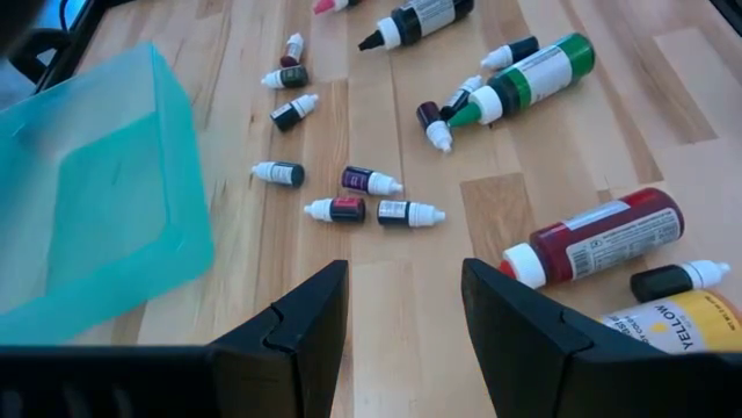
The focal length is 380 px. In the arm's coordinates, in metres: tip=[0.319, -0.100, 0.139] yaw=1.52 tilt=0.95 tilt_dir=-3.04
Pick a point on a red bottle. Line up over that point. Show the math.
Red bottle: pixel (588, 243)
Going straight down, the gripper lands at: (440, 372)
Error right in the picture: about 0.092 m
Error up in the picture: about 0.059 m
Picture right, in the arm's axes = (cos(yaw), sin(yaw)) = (cos(1.52), sin(1.52)) = (0.051, 0.999)
Picture up, in the arm's axes = (-sin(yaw), cos(yaw)) = (-0.999, 0.051)
Move = error right * picture right + error up * picture up = 0.092 * (0.051, 0.999) + 0.059 * (-0.999, 0.051) = (-0.054, 0.095) m
Target = tip + move = (0.319, -0.100) + (-0.054, 0.095) = (0.265, -0.005) m
Distance to move = sqrt((-0.054)^2 + 0.095^2) = 0.109 m
Lined up before moving (within 0.02 m)? 0.109 >= 0.02, so no
